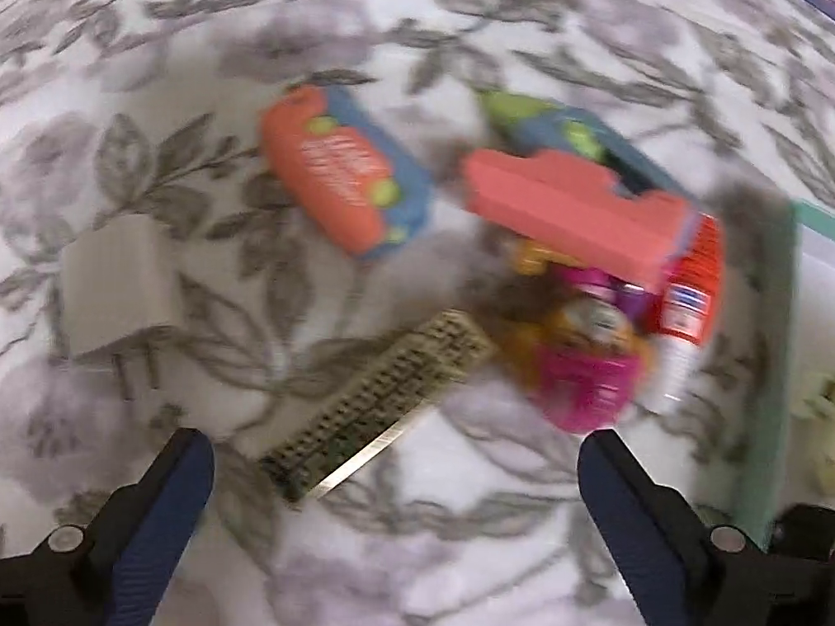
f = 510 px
### Looking from the camera, where would a wedge on the flat keypad-like strip stop it from drifting sideways into the magenta toy, right or left? Format: JSON
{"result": "right"}

### In the camera image, which one lacks the other on its left side: the orange-and-blue packet at (x=342, y=169) or the pink block at (x=568, y=206)? Format: JSON
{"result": "the orange-and-blue packet"}

### Starting a slow upward pan at the bottom of the picture, which would a viewer see before the other: the pink block at (x=568, y=206) or the flat keypad-like strip? Format: JSON
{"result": "the flat keypad-like strip"}

### To slide the magenta toy to the horizontal centre of the photo, which way should it move, right or left? Format: JSON
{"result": "left"}

### If a banner gradually covered the image from the bottom up, which of the magenta toy or the orange-and-blue packet at (x=342, y=169) would be hidden first? Format: JSON
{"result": "the magenta toy"}

### To bring the flat keypad-like strip toward the pink block at (x=568, y=206), should the gripper drag it rightward in the image? Format: JSON
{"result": "yes"}

